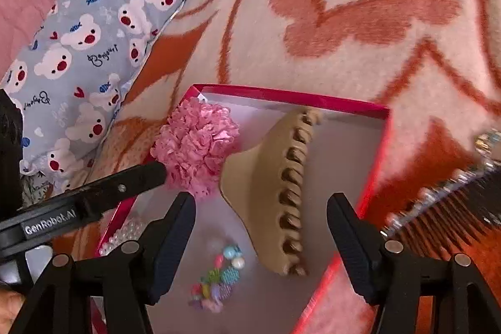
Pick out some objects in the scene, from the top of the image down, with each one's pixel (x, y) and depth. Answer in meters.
- pink flower scrunchie: [193, 147], 0.209 m
- beige hair claw clip: [262, 183], 0.163 m
- white pearl hair accessory: [131, 233], 0.201 m
- colorful beaded hair clip: [213, 289], 0.150 m

